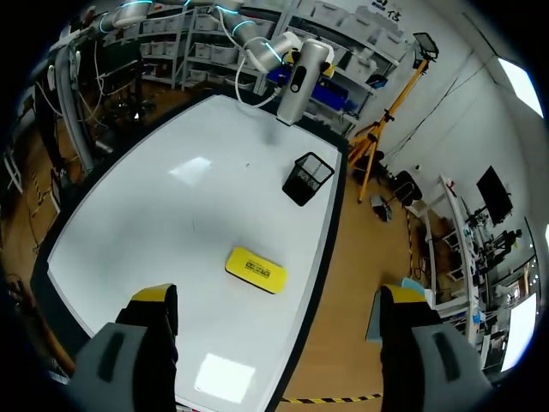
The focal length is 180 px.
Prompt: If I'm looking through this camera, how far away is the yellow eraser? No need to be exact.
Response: 31 cm

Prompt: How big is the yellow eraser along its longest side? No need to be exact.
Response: 11 cm

